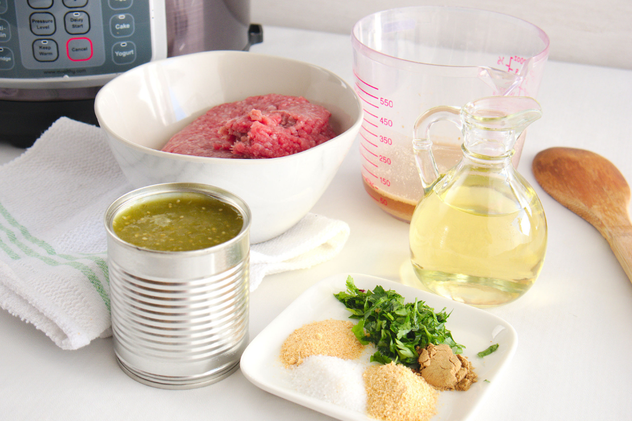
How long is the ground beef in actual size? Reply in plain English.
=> Maybe 116 millimetres.
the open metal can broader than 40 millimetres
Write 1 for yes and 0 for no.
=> 1
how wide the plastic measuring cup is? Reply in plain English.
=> Best guess: 154 millimetres.
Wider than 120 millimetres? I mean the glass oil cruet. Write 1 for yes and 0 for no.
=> 0
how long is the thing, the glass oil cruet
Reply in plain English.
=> Roughly 130 millimetres at its longest.
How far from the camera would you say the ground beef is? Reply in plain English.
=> About 588 millimetres.
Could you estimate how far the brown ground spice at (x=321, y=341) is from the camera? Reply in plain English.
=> I'd estimate 524 millimetres.
